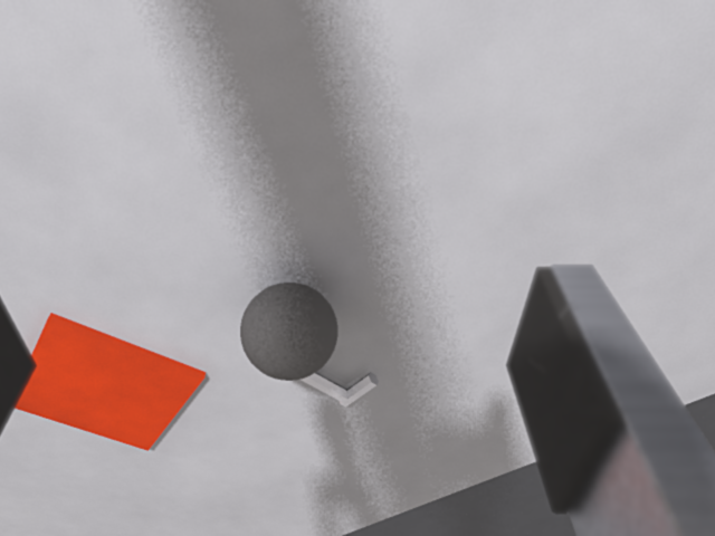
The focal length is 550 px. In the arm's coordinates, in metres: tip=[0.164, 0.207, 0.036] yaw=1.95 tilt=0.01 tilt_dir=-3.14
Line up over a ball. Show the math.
Ball: pixel (288, 331)
Spot straight below the gripper: (298, 45)
Error right in the picture ≈ -0.007 m
Error up in the picture ≈ -0.099 m
Picture right, in the arm's axes = (cos(yaw), sin(yaw)) = (cos(1.95), sin(1.95)) = (-0.370, 0.929)
Picture up, in the arm's axes = (-sin(yaw), cos(yaw)) = (-0.929, -0.370)
Move = error right * picture right + error up * picture up = -0.007 * (-0.370, 0.929) + (-0.099) * (-0.929, -0.370) = (0.095, 0.030) m
Target = tip + move = (0.164, 0.207) + (0.095, 0.030) = (0.259, 0.237) m
Length of the move = sqrt(0.095^2 + 0.030^2) = 0.100 m
Lined up to begin with (within 0.02 m)? 0.100 >= 0.02, so no
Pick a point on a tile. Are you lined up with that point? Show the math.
Tile: pixel (105, 384)
Spot straight below the gripper: (298, 45)
Error right in the picture ≈ -0.111 m
Error up in the picture ≈ -0.172 m
Picture right, in the arm's axes = (cos(yaw), sin(yaw)) = (cos(1.95), sin(1.95)) = (-0.370, 0.929)
Picture up, in the arm's axes = (-sin(yaw), cos(yaw)) = (-0.929, -0.370)
Move = error right * picture right + error up * picture up = -0.111 * (-0.370, 0.929) + (-0.172) * (-0.929, -0.370) = (0.201, -0.039) m
Target = tip + move = (0.164, 0.207) + (0.201, -0.039) = (0.365, 0.168) m
Length of the move = sqrt(0.201^2 + (-0.039)^2) = 0.205 m
Lined up (within 0.02 m)? 0.205 >= 0.02, so no
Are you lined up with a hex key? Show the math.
Hex key: pixel (341, 391)
Spot straight below the gripper: (298, 45)
Error right in the picture ≈ 0.015 m
Error up in the picture ≈ -0.178 m
Picture right, in the arm's axes = (cos(yaw), sin(yaw)) = (cos(1.95), sin(1.95)) = (-0.370, 0.929)
Picture up, in the arm's axes = (-sin(yaw), cos(yaw)) = (-0.929, -0.370)
Move = error right * picture right + error up * picture up = 0.015 * (-0.370, 0.929) + (-0.178) * (-0.929, -0.370) = (0.160, 0.080) m
Target = tip + move = (0.164, 0.207) + (0.160, 0.080) = (0.324, 0.287) m
Length of the move = sqrt(0.160^2 + 0.080^2) = 0.179 m
Lined up (within 0.02 m)? 0.179 >= 0.02, so no
